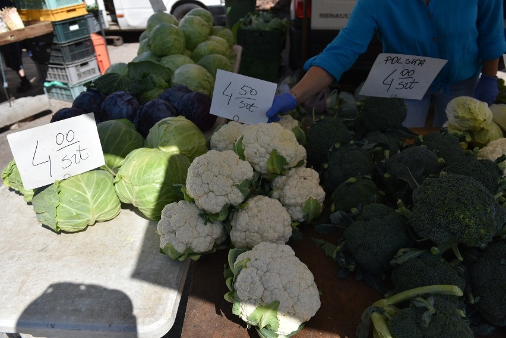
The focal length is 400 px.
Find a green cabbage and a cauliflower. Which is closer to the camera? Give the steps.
Green cabbage: pixel (76, 202), depth: about 96.9 cm
Cauliflower: pixel (187, 231), depth: about 86.5 cm
Depths: 86.5 < 96.9
Answer: cauliflower
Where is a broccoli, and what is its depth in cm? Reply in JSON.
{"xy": [423, 272], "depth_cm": 75.3}
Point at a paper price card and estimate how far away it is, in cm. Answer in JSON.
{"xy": [57, 150], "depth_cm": 94.7}
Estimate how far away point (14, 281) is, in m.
0.877
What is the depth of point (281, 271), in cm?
77.6
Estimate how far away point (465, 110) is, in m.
1.210
